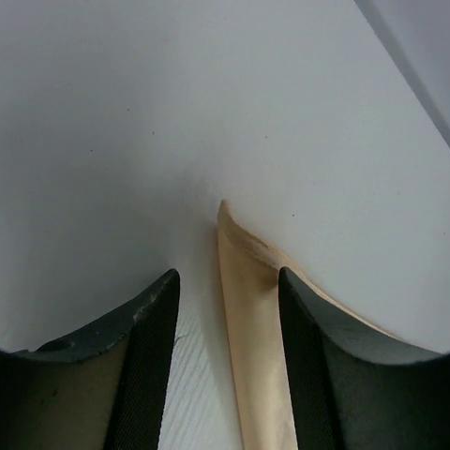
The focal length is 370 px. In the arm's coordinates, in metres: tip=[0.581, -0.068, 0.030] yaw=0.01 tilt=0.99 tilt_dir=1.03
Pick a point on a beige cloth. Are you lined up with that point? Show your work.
Beige cloth: pixel (251, 262)
Where the gripper would land, going straight down: (202, 267)
Error right in the picture ≈ 0.019 m
Error up in the picture ≈ 0.001 m
Picture right, in the arm's axes = (cos(yaw), sin(yaw)) = (cos(0.01), sin(0.01)) = (1.000, 0.010)
Picture up, in the arm's axes = (-sin(yaw), cos(yaw)) = (-0.010, 1.000)
Move = error right · picture right + error up · picture up = 0.019 · (1.000, 0.010) + 0.001 · (-0.010, 1.000) = (0.019, 0.001) m
Target = tip + move = (0.581, -0.068) + (0.019, 0.001) = (0.600, -0.067) m
Distance to move = √(0.019² + 0.001²) = 0.019 m
Lined up (within 0.02 m)? 0.019 < 0.02, so yes
